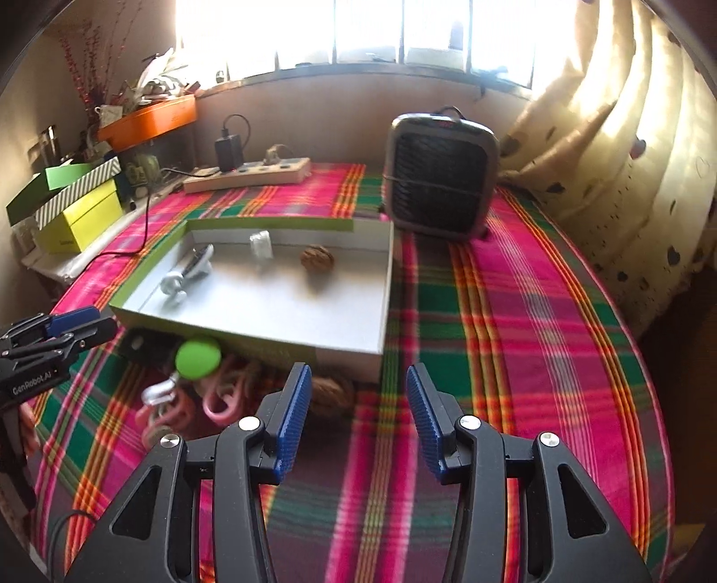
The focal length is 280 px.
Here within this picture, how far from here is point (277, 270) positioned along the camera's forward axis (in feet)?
0.820

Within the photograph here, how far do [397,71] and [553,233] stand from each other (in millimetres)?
417

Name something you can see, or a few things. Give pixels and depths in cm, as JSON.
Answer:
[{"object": "green disc", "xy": [198, 359], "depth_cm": 14.6}, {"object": "plaid-covered table", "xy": [516, 314], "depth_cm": 21.2}]

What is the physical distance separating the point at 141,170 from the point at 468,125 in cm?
67.0

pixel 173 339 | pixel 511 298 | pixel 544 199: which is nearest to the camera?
pixel 173 339

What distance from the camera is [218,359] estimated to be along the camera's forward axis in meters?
0.148

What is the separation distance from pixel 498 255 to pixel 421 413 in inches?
9.71

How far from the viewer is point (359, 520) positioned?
110 millimetres

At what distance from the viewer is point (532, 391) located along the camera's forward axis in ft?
0.522

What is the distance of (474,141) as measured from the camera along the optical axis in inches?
8.17

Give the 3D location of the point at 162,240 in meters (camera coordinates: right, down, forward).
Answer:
(-0.272, -0.085, 0.312)

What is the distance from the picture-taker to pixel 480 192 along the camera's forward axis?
0.769 ft

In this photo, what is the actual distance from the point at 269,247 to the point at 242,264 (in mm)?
37

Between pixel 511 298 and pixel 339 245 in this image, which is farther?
pixel 339 245

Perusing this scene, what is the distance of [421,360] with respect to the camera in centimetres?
18.3

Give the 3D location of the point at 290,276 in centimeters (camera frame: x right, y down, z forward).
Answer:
(-6.0, -2.2, 24.4)

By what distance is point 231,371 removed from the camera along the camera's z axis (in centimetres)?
15.8

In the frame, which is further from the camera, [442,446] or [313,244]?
[313,244]
